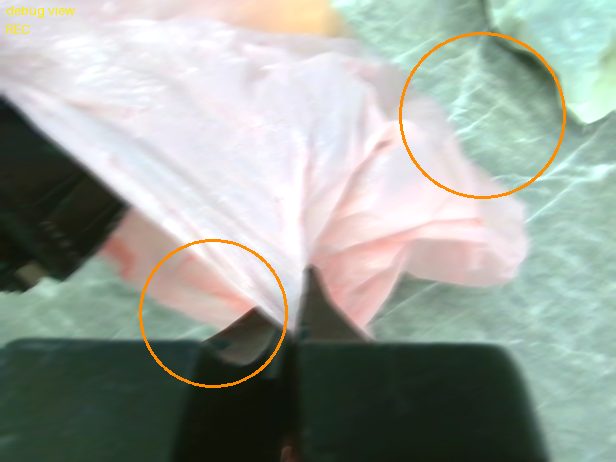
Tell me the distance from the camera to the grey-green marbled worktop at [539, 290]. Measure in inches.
13.1 inches.

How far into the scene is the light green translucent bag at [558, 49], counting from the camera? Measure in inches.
10.5 inches.

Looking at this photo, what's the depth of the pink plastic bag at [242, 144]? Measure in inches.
6.1 inches.

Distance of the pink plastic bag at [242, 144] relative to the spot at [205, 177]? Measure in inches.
0.9 inches.

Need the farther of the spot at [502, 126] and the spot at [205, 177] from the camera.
The spot at [502, 126].

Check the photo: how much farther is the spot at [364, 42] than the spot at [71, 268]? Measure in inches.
7.0 inches.

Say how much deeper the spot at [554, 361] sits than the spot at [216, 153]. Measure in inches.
7.2 inches.

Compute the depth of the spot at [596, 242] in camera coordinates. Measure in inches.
13.2 inches.

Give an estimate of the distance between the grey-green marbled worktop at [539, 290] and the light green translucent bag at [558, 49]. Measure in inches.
7.7 inches.

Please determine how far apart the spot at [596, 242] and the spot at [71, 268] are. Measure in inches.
15.6 inches.

